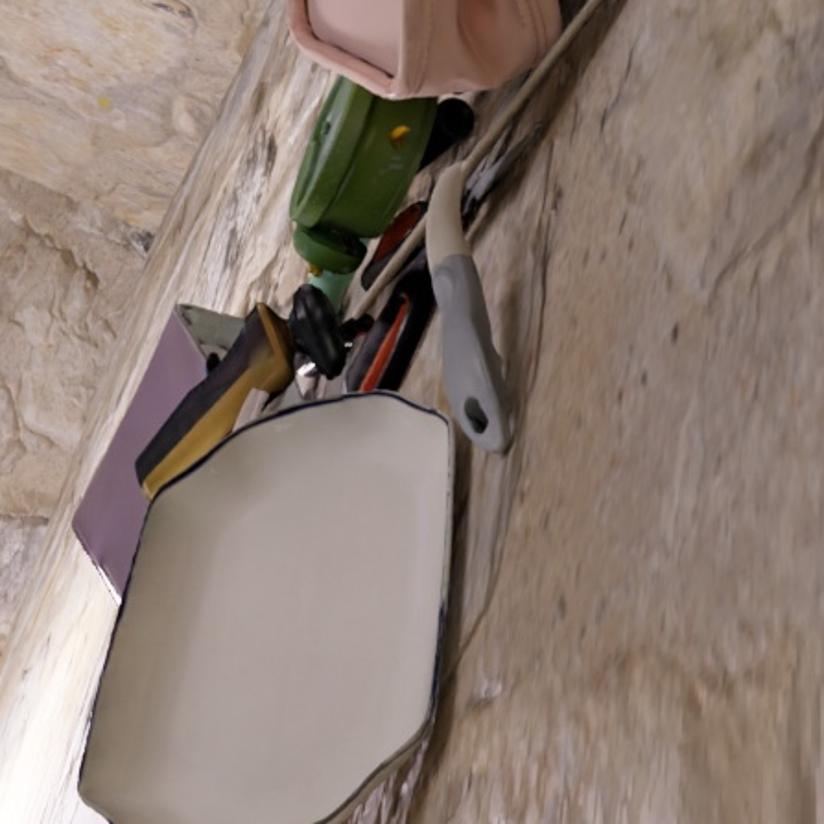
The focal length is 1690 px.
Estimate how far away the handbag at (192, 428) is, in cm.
116.9
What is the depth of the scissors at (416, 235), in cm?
96.1
